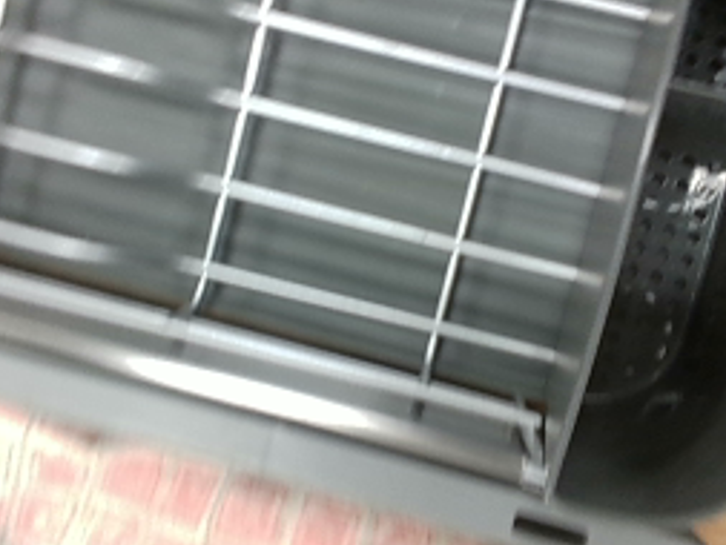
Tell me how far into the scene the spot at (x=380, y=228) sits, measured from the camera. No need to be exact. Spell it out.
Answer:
thirty-one centimetres
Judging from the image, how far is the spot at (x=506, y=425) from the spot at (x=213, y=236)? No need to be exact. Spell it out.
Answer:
twelve centimetres
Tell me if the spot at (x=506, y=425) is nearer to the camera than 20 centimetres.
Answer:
no
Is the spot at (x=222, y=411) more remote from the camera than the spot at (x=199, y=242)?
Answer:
no
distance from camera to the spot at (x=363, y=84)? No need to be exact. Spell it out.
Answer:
thirty-two centimetres
